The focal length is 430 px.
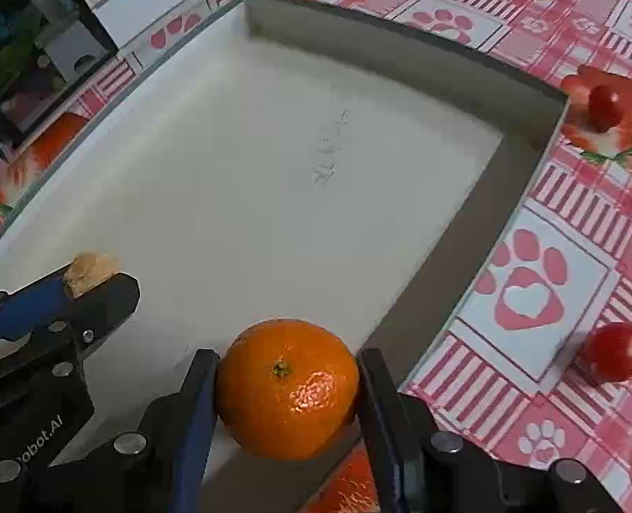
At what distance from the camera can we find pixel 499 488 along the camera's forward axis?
0.064 m

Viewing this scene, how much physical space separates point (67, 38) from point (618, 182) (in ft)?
5.046

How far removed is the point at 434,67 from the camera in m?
0.200

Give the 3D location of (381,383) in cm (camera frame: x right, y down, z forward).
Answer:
(1.7, 3.2, 10.4)

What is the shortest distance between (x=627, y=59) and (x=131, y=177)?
0.326 meters

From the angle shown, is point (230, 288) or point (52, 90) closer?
point (230, 288)

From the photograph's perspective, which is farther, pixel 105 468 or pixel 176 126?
pixel 176 126

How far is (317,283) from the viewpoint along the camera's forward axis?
17.9 cm

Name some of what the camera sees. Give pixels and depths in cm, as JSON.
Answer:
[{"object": "orange", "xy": [288, 389], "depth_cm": 10.1}]

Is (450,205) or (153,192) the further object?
(153,192)

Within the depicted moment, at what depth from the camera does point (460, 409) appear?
148 mm

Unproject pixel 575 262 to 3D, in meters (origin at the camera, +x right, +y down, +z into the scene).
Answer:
(0.113, 0.003, 0.161)

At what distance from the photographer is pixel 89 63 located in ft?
4.067

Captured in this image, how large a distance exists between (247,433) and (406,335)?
80 mm

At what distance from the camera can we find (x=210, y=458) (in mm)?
155

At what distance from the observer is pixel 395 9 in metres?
0.263

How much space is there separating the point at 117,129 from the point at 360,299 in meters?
0.170

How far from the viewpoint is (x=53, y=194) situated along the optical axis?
0.689 feet
